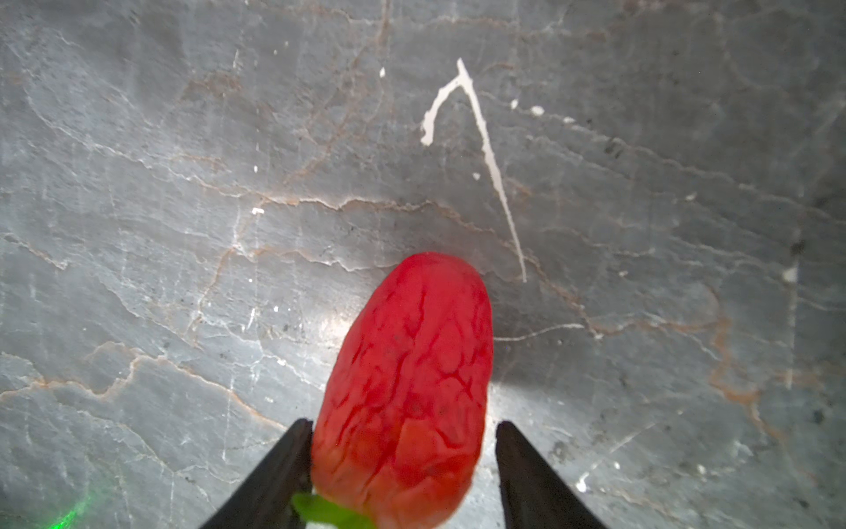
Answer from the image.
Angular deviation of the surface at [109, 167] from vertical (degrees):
90
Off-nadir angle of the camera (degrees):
15
